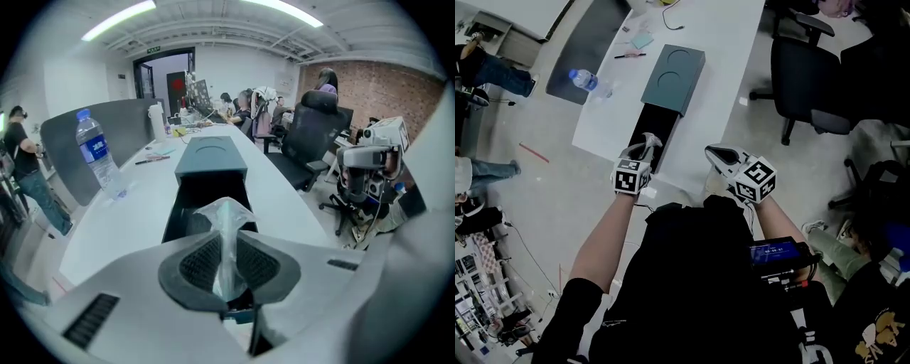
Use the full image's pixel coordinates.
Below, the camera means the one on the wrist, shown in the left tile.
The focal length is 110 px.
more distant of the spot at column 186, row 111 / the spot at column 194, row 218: spot at column 186, row 111
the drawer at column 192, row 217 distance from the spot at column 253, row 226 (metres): 0.120
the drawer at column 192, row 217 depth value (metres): 0.199
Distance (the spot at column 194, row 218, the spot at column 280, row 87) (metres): 4.569
